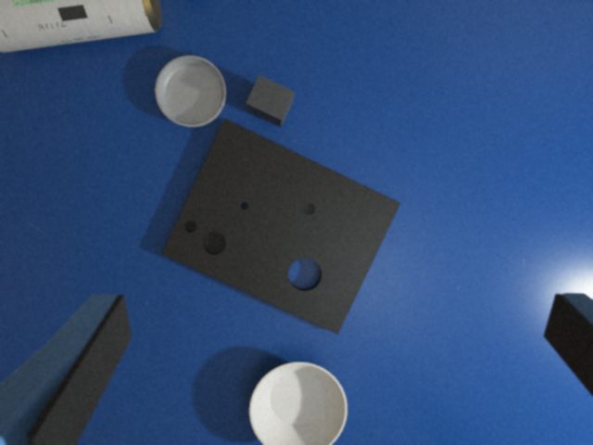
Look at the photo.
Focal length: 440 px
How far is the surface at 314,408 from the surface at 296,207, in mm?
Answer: 183 mm
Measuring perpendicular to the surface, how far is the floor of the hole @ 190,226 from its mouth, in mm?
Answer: 7 mm
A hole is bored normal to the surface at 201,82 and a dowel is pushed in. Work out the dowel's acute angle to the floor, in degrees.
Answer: 90°
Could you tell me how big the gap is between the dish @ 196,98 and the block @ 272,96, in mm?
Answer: 20 mm
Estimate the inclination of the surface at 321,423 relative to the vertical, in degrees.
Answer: 38°
